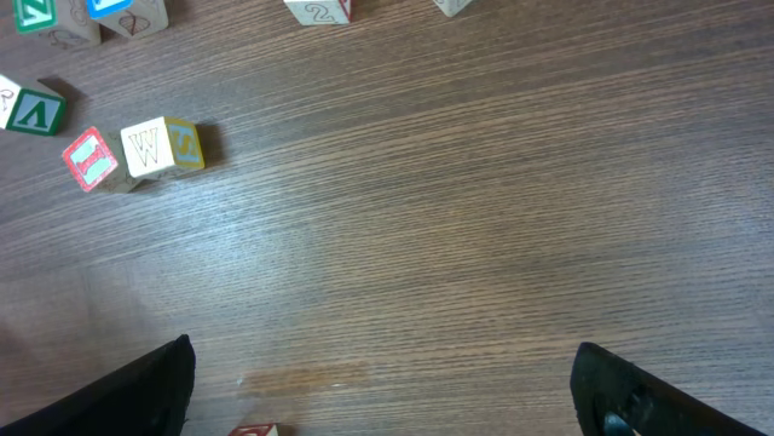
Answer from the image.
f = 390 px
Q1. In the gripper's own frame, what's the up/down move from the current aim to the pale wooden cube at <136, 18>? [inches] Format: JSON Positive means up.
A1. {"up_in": 3.3}

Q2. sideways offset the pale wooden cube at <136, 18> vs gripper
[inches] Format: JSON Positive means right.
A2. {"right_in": -6.0}

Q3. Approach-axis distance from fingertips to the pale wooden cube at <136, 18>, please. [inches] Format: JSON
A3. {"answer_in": 7.6}

